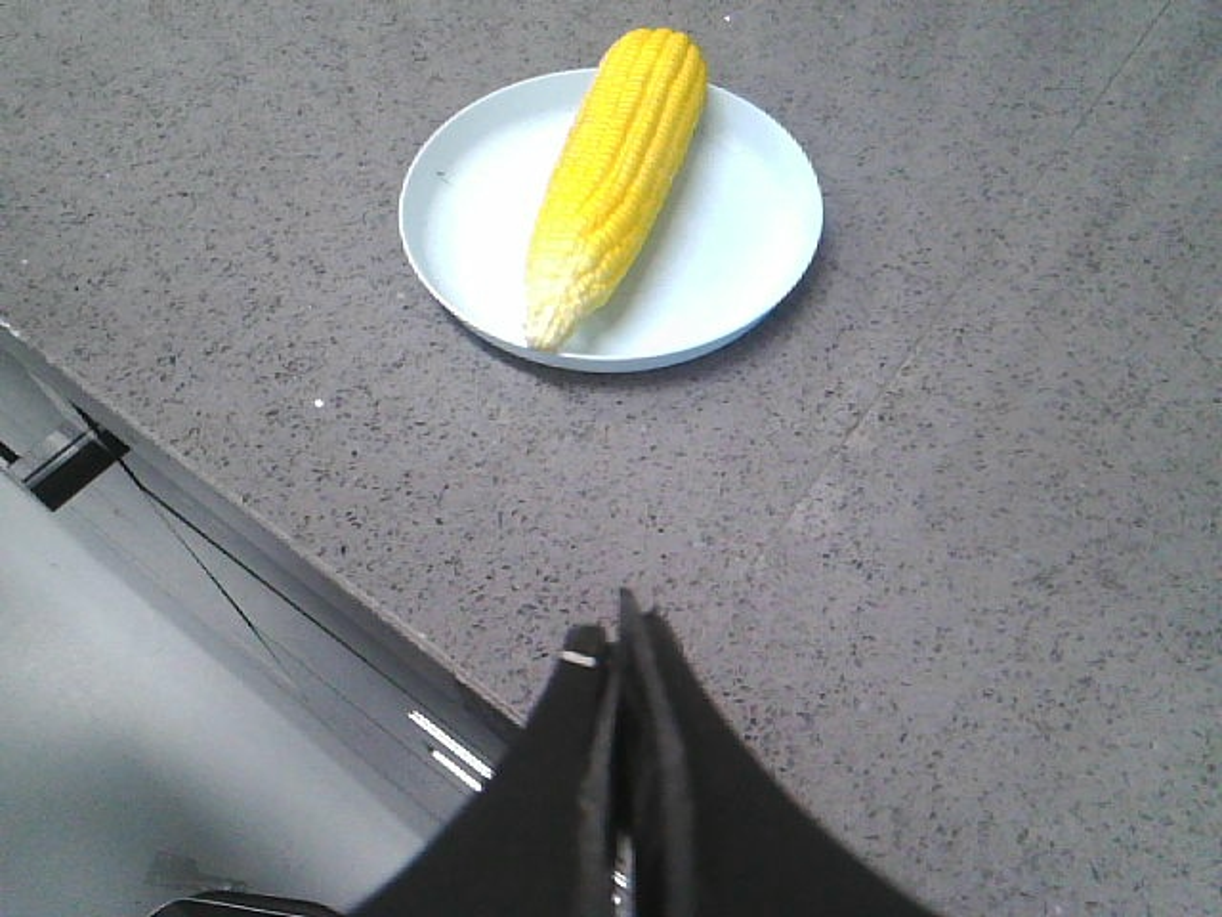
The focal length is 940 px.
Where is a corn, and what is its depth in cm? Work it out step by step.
Position in the image: (631, 134)
Edge pixels: (555, 168), (657, 212)
Apparent span = sqrt((657 - 555)^2 + (212 - 168)^2) = 111 px
Physical span ≈ 4.5 cm
Depth = focal length * physical span / apparent span = 940 * 4.5 / 111 = 38.1 cm
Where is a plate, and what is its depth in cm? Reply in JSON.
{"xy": [732, 243], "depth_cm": 41.9}
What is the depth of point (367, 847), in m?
0.951
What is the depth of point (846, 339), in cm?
39.2
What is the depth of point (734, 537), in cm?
34.0
